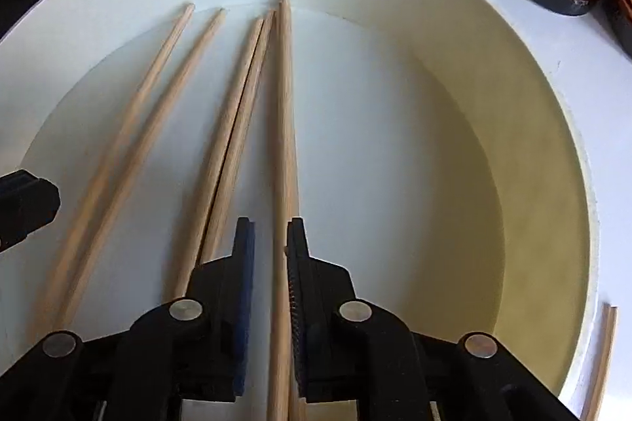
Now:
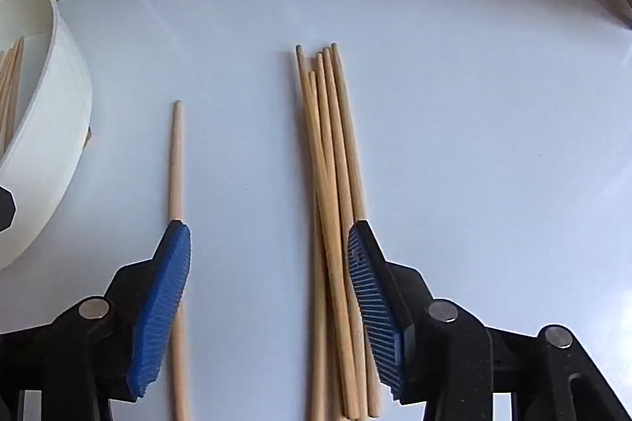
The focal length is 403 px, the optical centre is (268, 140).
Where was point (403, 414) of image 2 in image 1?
out of view
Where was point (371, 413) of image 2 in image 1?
out of view
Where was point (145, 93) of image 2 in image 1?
hidden
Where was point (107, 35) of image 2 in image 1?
hidden
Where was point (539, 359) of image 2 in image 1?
on the gripper
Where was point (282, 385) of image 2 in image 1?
out of view
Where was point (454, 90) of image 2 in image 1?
out of view
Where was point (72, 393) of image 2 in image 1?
on the gripper
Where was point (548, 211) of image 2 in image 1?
out of view
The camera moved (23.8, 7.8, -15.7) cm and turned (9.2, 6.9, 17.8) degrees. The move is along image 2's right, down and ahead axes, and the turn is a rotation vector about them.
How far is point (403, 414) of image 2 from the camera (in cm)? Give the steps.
Same point in image 1: out of view, so can't triangulate
Depth ≈ 16.1 cm
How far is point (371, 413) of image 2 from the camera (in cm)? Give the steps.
Same point in image 1: out of view, so can't triangulate
Depth ≈ 16.4 cm
